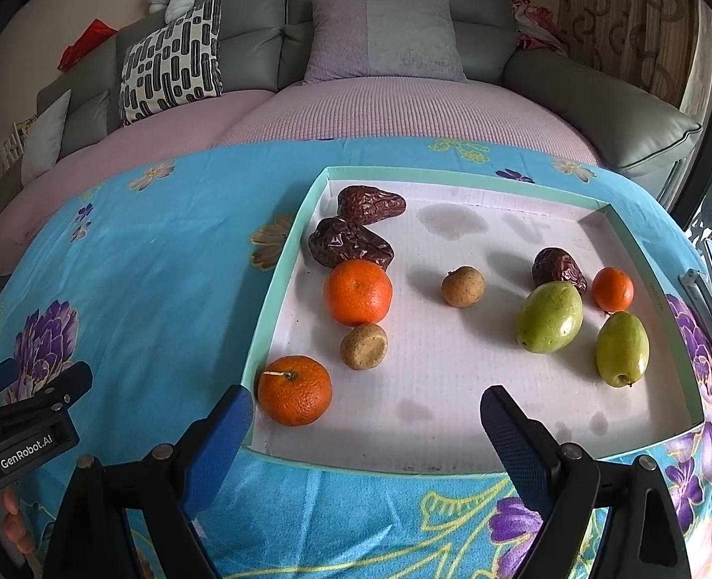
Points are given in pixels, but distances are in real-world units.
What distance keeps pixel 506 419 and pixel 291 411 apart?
91 millimetres

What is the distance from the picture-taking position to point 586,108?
0.423 m

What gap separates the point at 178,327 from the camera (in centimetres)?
19.0

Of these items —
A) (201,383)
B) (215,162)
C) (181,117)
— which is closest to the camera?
(201,383)

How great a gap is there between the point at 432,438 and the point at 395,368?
4.5cm

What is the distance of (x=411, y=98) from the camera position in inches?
18.53

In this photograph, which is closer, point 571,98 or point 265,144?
point 265,144

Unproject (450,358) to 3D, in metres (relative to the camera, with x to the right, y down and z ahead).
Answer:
(0.054, 0.040, 0.165)

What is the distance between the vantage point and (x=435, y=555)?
9.8cm

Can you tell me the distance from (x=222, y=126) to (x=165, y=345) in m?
0.575

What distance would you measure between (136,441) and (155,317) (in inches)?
3.81

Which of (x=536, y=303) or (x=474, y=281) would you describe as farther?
(x=474, y=281)

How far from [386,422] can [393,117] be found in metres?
0.446

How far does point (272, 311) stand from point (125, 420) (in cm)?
12.9

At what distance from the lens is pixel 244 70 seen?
2.424ft

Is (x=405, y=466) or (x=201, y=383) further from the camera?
(x=201, y=383)

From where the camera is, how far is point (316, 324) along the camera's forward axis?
0.186 metres

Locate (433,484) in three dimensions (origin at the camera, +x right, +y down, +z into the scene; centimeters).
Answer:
(3.8, 9.5, 12.3)

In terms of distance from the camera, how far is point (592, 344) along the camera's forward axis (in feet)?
0.529

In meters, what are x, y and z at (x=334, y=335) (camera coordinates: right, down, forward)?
(-0.013, 0.027, 0.180)

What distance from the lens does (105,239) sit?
10.76 inches

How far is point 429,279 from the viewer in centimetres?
20.4

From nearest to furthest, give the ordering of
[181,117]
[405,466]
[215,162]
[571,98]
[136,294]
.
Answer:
[405,466], [136,294], [215,162], [571,98], [181,117]
